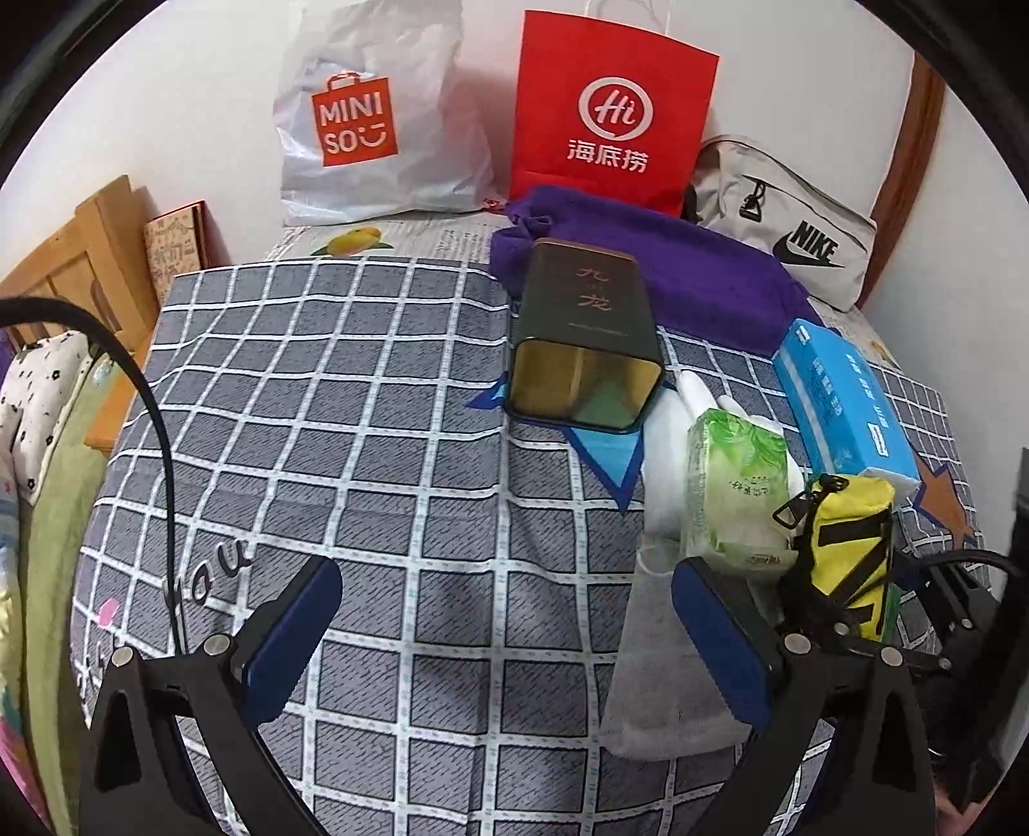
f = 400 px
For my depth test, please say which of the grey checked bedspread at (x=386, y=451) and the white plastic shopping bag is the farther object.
the white plastic shopping bag
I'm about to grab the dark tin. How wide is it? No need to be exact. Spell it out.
eight centimetres
